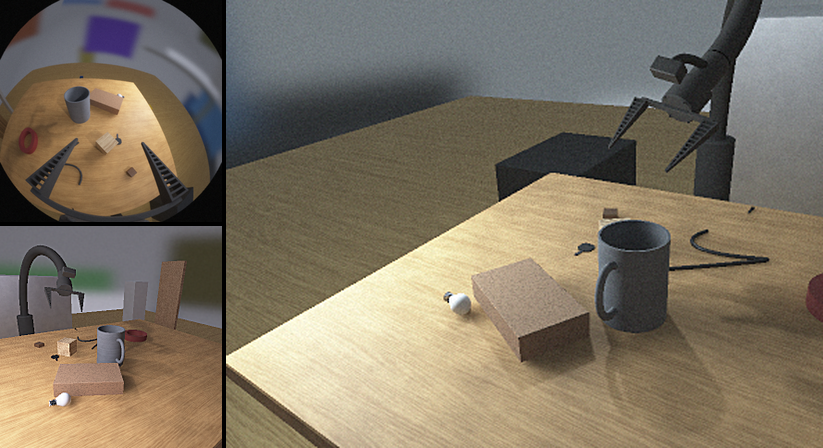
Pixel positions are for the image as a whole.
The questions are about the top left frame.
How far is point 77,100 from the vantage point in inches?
11.55

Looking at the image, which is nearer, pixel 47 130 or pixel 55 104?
pixel 47 130

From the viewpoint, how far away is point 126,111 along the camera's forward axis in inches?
14.74

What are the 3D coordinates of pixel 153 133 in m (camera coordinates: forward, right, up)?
(0.316, 0.206, -0.106)

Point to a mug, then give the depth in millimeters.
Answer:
(79, 107), 217 millimeters

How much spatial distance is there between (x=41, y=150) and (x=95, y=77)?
2.622 metres

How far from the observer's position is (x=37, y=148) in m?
0.165

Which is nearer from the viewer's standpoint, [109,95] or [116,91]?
[109,95]

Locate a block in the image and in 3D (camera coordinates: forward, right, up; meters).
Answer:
(131, 172), at (0.183, 0.066, -0.198)

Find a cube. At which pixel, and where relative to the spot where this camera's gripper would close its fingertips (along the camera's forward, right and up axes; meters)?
(106,143), offset (0.095, -0.011, -0.044)

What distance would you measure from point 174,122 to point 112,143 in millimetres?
2510

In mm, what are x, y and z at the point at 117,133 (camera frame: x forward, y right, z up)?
(286, 24, -87)

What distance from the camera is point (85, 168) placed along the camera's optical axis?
180 mm

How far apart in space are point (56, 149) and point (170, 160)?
485 millimetres

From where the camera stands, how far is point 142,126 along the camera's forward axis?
0.329m

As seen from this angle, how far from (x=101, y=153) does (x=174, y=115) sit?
278.6 centimetres

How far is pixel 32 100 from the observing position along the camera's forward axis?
0.935ft

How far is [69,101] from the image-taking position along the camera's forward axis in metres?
0.193

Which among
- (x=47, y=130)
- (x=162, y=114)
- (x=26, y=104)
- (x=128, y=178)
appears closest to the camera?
(x=128, y=178)

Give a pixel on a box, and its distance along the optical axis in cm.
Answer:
[105, 100], 34.0 cm

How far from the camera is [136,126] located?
0.325 meters

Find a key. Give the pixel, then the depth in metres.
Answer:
(118, 140), 0.266 metres
